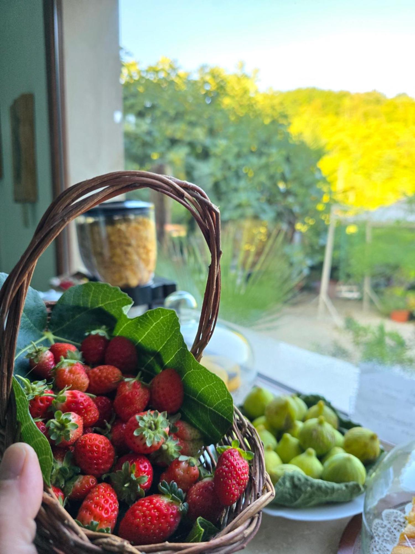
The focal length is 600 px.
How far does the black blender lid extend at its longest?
13.9 cm.

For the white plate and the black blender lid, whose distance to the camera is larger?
The black blender lid.

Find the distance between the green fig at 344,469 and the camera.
81.2 cm.

